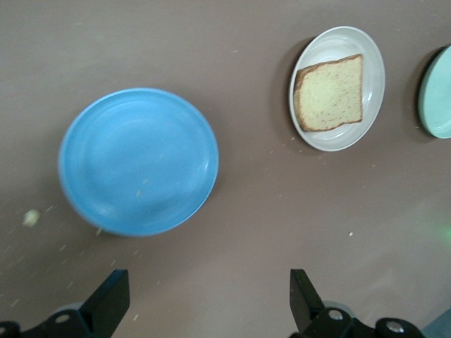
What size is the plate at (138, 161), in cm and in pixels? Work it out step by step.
Physical span: about 20.1 cm
Edge pixels: (58, 161), (218, 161)
Span in the image = 218 - 58 = 160 px
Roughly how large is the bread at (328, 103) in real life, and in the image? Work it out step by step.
Physical span: about 10.8 cm
Edge pixels: (328, 61), (328, 129)
Span in the image = 129 - 61 = 68 px
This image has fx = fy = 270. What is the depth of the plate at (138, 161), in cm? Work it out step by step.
Distance from the camera = focal length * physical span / span in the image = 270 * 20.1 / 160 = 33.9 cm
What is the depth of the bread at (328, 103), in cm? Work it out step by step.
Distance from the camera = focal length * physical span / span in the image = 270 * 10.8 / 68 = 42.9 cm
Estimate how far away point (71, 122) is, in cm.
33.3
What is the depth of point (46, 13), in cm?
29.6
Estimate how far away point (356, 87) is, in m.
0.456
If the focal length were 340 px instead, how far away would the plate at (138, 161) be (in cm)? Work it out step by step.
Distance from the camera = focal length * physical span / span in the image = 340 * 20.1 / 160 = 42.7 cm
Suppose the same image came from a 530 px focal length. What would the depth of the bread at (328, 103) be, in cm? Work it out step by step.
Distance from the camera = focal length * physical span / span in the image = 530 * 10.8 / 68 = 84.2 cm
